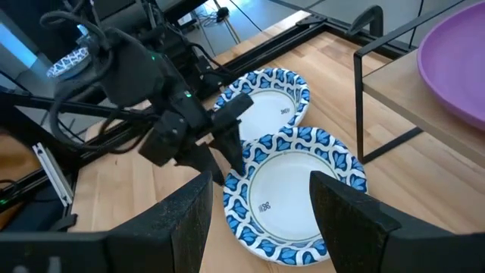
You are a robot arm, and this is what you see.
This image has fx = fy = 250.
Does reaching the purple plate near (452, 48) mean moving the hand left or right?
right

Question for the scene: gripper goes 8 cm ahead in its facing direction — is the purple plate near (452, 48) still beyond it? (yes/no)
yes

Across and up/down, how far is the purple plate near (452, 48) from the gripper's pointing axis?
right: 18.2 cm, then up: 5.4 cm

